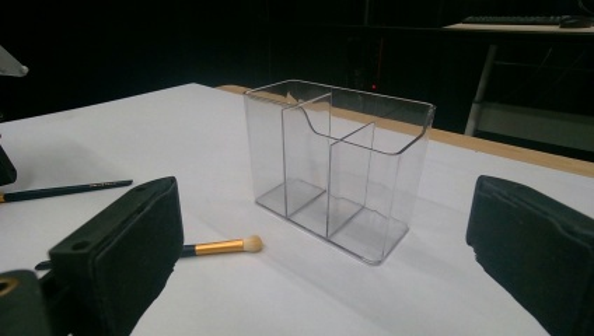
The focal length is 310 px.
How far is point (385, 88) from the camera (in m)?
2.09
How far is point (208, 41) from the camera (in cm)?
139.7
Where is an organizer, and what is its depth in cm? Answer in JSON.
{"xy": [336, 168], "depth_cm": 19.7}
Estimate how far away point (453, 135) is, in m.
0.46
